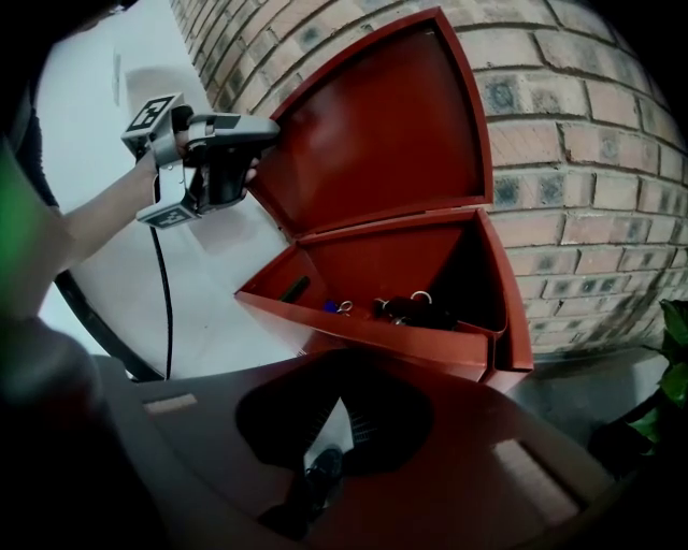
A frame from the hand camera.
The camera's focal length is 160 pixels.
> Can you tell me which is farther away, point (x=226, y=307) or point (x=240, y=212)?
point (x=226, y=307)
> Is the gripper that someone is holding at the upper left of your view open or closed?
It looks closed
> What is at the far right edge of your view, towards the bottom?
Green plant leaves
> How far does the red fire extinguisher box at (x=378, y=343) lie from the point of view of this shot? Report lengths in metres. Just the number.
0.097
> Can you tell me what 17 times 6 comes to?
17 times 6 is 102.
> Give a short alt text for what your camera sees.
A hand-held gripper is at the raised lid of a red metal box beside a brick wall.
